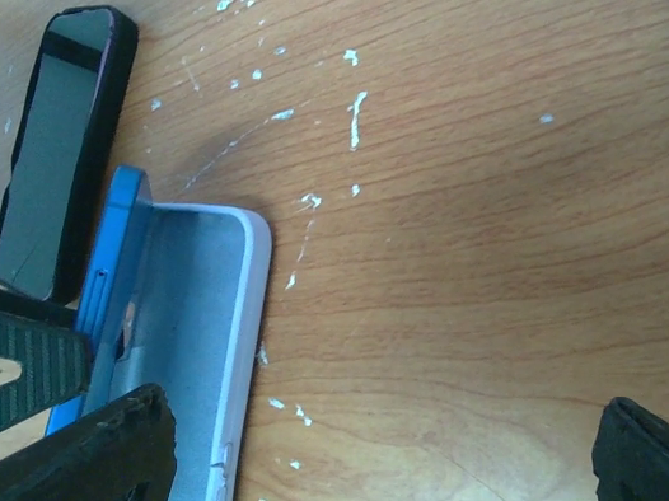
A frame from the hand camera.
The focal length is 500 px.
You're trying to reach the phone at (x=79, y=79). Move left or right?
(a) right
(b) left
b
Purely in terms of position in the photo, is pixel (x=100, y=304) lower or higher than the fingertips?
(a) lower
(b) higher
b
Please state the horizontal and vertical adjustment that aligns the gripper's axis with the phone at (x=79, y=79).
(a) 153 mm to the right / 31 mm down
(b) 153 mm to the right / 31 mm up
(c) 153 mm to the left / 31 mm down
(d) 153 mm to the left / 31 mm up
d
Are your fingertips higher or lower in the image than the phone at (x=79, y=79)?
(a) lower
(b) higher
a
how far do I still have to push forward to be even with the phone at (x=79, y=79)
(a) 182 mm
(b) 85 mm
a
